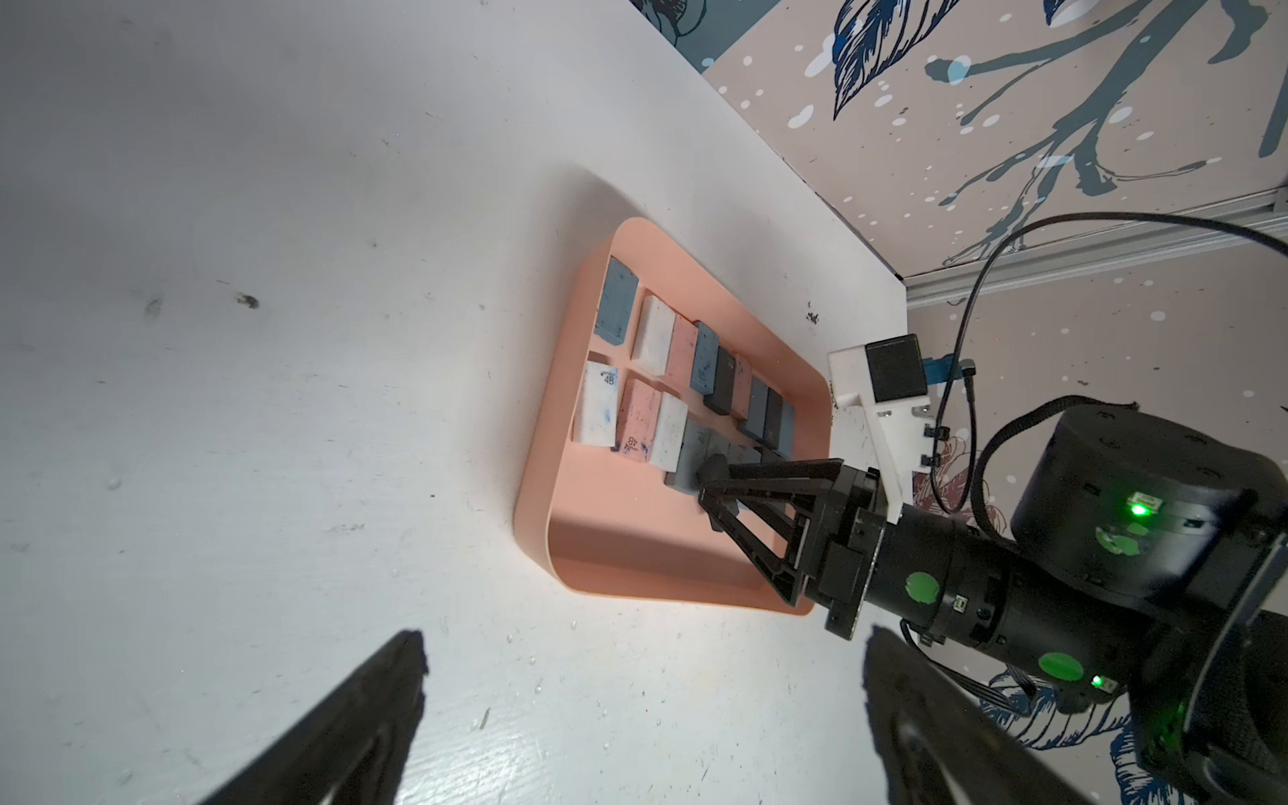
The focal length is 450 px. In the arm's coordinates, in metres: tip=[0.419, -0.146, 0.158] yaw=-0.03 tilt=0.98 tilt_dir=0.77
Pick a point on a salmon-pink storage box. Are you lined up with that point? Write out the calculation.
Salmon-pink storage box: pixel (538, 488)
Spot straight below the gripper: (403, 562)
Gap right in the picture ≈ 0.051 m
Gap up in the picture ≈ 0.029 m
Picture right, in the arm's axes = (cos(yaw), sin(yaw)) = (cos(-0.03), sin(-0.03)) = (1.000, -0.030)
Picture up, in the arm's axes = (-sin(yaw), cos(yaw)) = (0.030, 1.000)
Move = gap right · picture right + gap up · picture up = 0.051 · (1.000, -0.030) + 0.029 · (0.030, 1.000) = (0.052, 0.027) m
New position = tip + move = (0.419, -0.146) + (0.052, 0.027) = (0.471, -0.119) m
Length of the move = √(0.052² + 0.027²) = 0.059 m
Lined up (within 0.02 m)? 0.059 ≥ 0.02, so no
